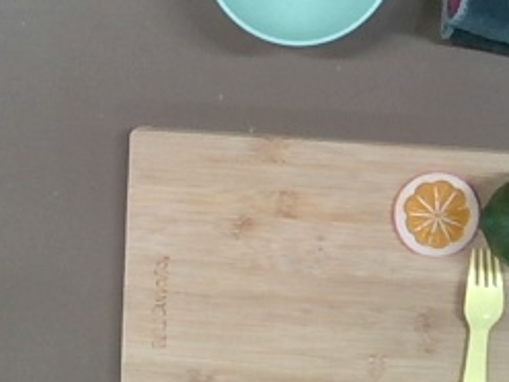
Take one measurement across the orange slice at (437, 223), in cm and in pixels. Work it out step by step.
True size ≈ 5.6 cm
Edges: (437, 173), (437, 255)
Size in the image = 255 - 173 = 82 px
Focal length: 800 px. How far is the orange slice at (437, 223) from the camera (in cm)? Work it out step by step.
Distance = focal length * true size / size in the image = 800 * 5.6 / 82 = 54.6 cm
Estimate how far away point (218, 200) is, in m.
0.54
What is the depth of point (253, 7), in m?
0.51
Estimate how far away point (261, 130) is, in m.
0.55
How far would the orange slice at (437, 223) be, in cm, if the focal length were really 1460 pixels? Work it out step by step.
Distance = focal length * true size / size in the image = 1460 * 5.6 / 82 = 99.7 cm
